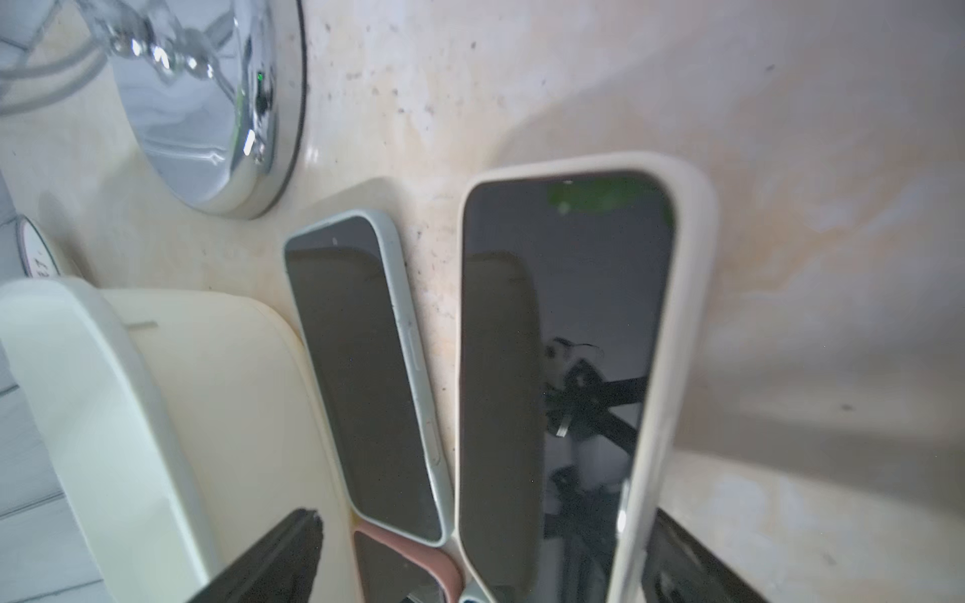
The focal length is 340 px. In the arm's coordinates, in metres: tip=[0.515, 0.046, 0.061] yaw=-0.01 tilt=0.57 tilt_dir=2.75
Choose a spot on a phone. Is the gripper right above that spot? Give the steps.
Phone: at (343, 256)
Spot straight below the gripper: (521, 452)
Gap right in the picture ~ -0.090 m
Gap up in the picture ~ 0.058 m
Picture right, in the arm's axes = (cos(yaw), sin(yaw)) = (cos(-0.01), sin(-0.01)) = (1.000, -0.010)
Picture up, in the arm's axes = (-sin(yaw), cos(yaw)) = (0.010, 1.000)
Move = gap right * picture right + gap up * picture up = -0.090 * (1.000, -0.010) + 0.058 * (0.010, 1.000) = (-0.089, 0.059) m
Target = tip + move = (0.515, 0.046) + (-0.089, 0.059) = (0.426, 0.105) m
Distance to move = sqrt((-0.089)**2 + 0.059**2) = 0.107 m
Lined up (within 0.02 m)? 0.107 >= 0.02, so no
